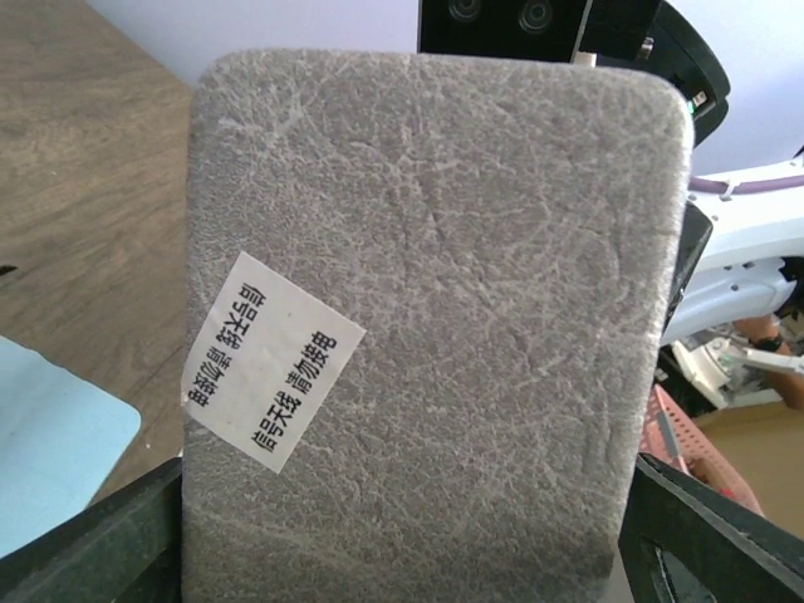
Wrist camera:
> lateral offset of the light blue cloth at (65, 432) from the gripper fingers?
Left: 198 millimetres.
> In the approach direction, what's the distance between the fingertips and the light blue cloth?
152 millimetres.
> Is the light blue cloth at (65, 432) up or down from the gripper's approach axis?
Down.
